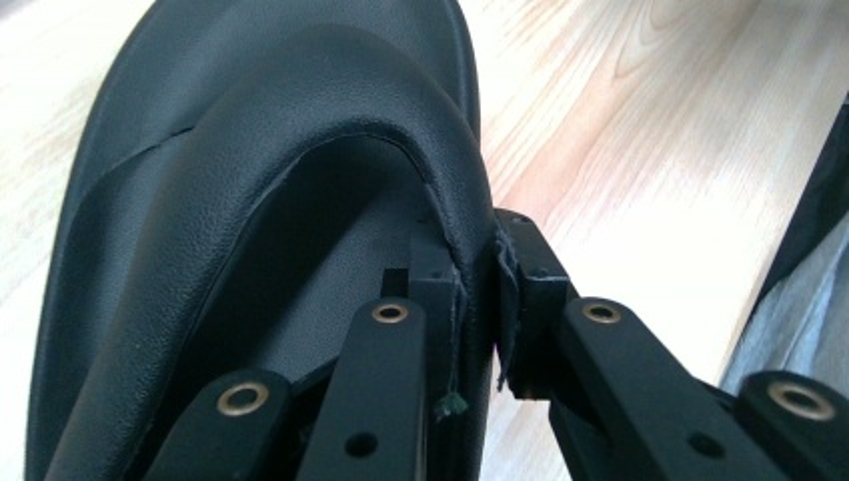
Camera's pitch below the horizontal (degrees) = 71°
